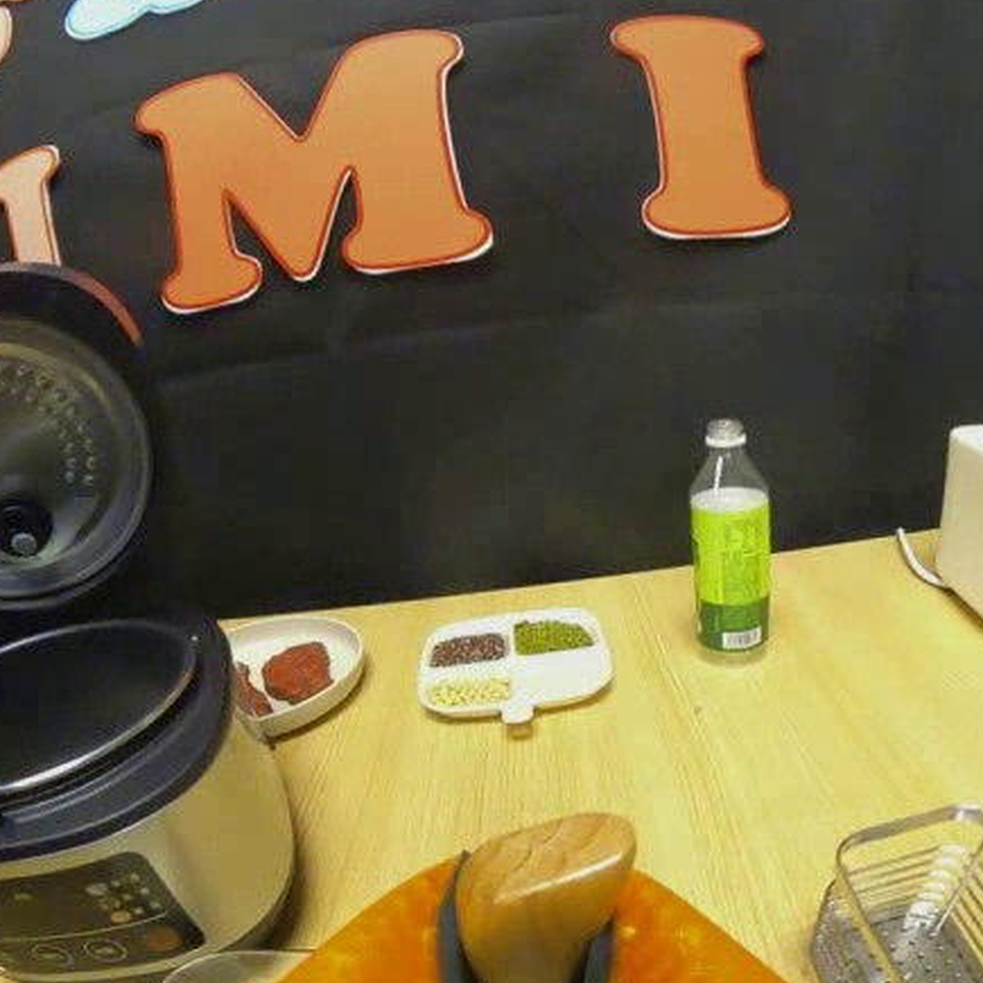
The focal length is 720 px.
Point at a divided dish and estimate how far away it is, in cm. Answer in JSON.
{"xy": [516, 663], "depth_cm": 61.6}
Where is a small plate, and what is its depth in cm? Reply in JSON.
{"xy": [344, 660], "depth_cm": 66.4}
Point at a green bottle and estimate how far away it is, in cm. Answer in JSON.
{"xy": [728, 561], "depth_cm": 54.4}
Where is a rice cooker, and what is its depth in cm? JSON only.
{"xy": [82, 810], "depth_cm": 24.2}
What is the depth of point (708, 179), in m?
0.669
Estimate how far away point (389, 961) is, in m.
0.082
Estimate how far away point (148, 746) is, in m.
0.287
